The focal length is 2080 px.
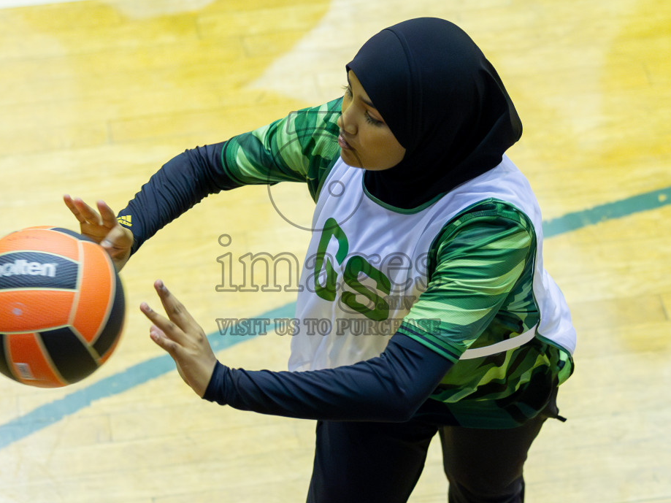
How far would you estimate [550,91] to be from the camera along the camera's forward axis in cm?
985

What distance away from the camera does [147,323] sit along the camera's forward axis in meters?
8.20

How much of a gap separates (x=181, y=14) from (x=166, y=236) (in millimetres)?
2114

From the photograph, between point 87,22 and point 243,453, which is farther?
point 87,22

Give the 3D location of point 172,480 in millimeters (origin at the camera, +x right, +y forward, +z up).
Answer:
(-579, 7416, -812)

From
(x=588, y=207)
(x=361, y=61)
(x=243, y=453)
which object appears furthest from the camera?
(x=588, y=207)

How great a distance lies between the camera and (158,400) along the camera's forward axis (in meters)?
7.83

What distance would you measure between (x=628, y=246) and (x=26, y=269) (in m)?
4.02

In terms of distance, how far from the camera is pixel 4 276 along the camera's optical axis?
17.1ft

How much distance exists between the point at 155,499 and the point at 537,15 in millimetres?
4175

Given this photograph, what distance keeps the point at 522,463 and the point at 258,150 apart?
1162mm

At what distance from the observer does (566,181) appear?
9.16 m

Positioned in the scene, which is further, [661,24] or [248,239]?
[661,24]

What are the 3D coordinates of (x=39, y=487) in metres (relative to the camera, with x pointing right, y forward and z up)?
(-1.04, 7.34, -0.83)

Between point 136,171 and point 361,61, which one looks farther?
point 136,171

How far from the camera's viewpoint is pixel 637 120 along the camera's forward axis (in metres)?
9.62

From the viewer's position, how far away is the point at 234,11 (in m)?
10.6

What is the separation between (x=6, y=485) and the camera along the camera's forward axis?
289 inches

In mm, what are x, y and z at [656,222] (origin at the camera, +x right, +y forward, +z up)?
(1364, 8871, 124)

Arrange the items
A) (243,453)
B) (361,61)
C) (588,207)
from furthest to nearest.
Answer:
1. (588,207)
2. (243,453)
3. (361,61)

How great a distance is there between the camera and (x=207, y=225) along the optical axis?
8.85 m

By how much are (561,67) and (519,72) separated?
21 centimetres

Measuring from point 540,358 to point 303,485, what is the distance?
2.22 meters
